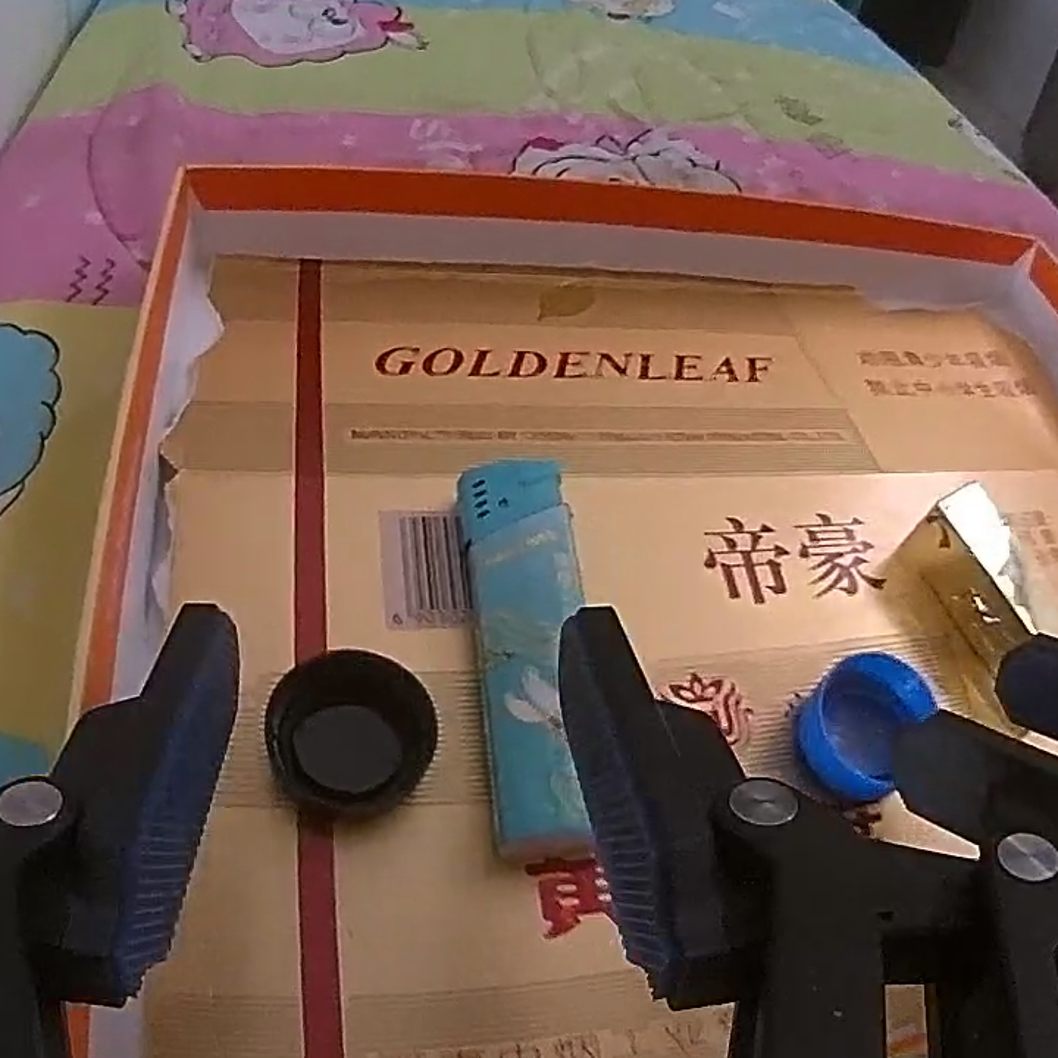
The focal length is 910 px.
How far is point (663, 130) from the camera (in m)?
0.357
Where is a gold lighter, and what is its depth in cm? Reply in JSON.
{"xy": [982, 579], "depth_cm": 17.9}
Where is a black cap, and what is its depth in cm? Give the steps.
Position in the image: (350, 733)
Opposite edges: (263, 736), (438, 736)
Size in the image = 438 − 263 = 175 px
Actual size ≈ 3.1 cm
Depth = focal length × actual size ÷ size in the image = 910 × 3.1 ÷ 175 = 16.1 cm
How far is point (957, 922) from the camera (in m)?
0.061
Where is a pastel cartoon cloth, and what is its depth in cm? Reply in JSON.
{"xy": [423, 36], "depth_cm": 40.8}
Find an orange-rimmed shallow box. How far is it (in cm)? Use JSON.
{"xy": [986, 404], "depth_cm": 24.7}
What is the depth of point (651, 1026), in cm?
12.4
